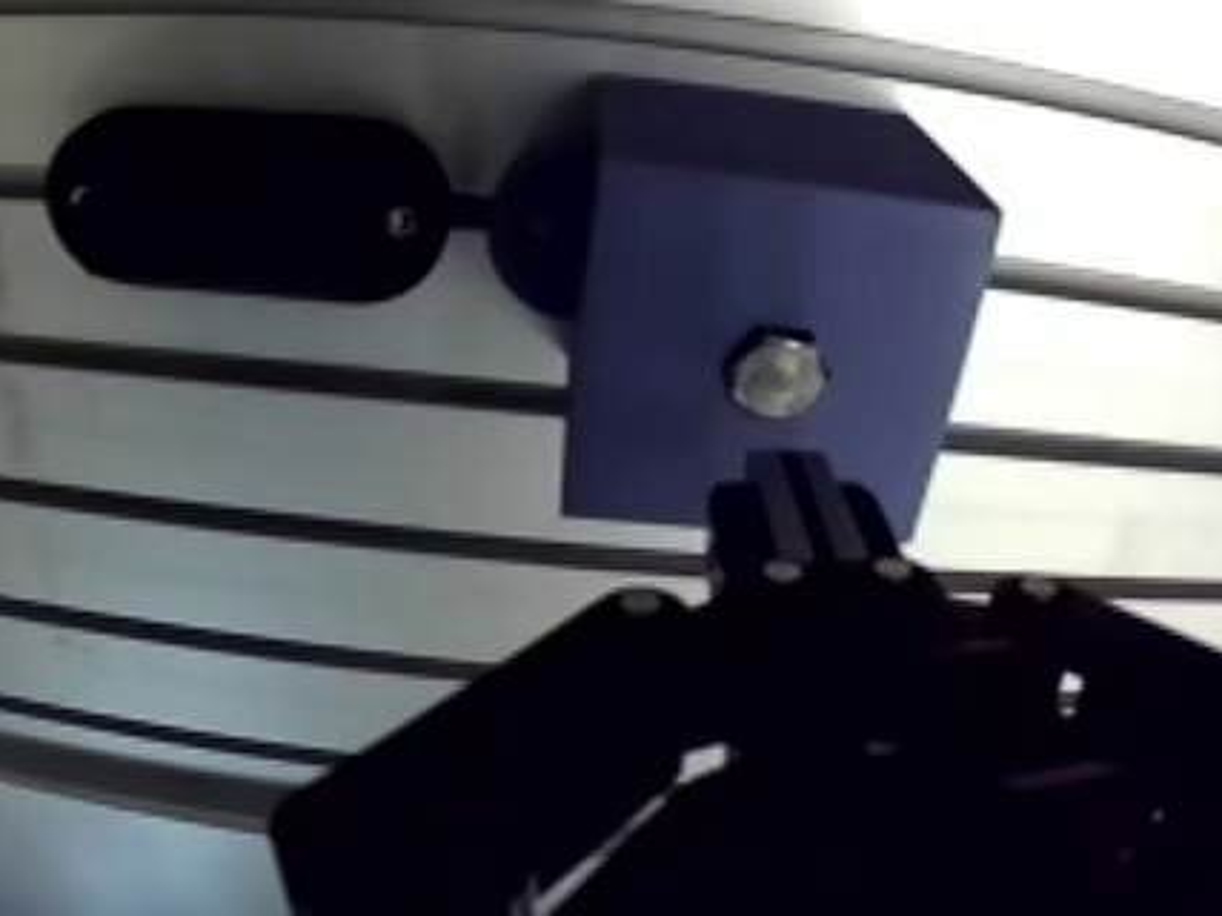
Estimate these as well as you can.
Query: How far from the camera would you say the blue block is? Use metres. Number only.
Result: 0.195
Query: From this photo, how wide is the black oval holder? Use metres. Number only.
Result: 0.044
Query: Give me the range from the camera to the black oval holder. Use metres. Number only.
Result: 0.247
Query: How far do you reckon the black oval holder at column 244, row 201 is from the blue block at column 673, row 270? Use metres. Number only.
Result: 0.111
